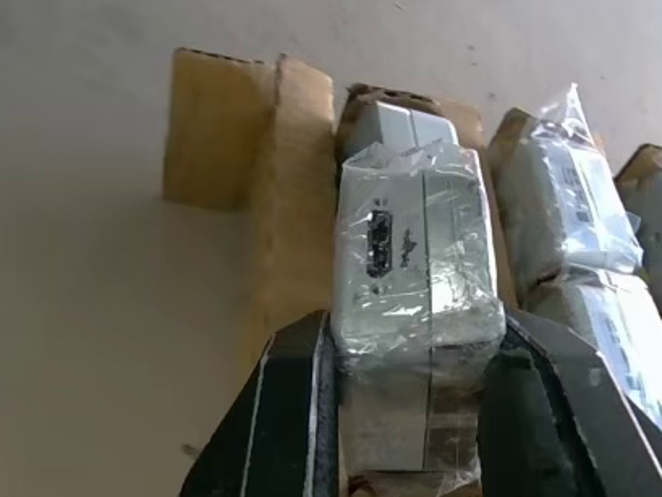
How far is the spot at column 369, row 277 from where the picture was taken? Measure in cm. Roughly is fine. 9
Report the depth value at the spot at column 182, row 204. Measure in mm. 183
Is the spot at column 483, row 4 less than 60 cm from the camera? Yes
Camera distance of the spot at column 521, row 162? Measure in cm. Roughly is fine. 16
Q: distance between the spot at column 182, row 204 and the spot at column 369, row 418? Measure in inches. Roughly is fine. 4
